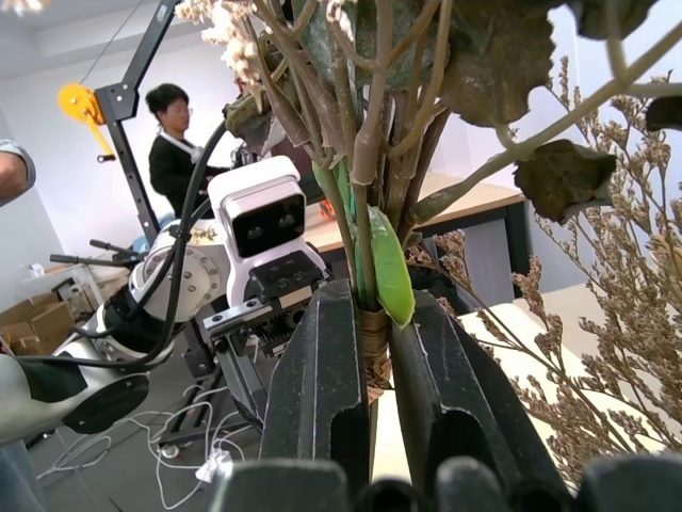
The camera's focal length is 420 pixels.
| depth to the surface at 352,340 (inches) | 2.8 |
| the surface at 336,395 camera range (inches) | 2.4 |
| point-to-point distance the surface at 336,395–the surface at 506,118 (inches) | 2.2 |
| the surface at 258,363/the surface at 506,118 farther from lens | surface at 258,363 |
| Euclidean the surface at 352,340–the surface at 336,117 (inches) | 1.6 |
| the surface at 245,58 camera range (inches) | 3.4 |
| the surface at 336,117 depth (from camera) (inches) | 3.0 |
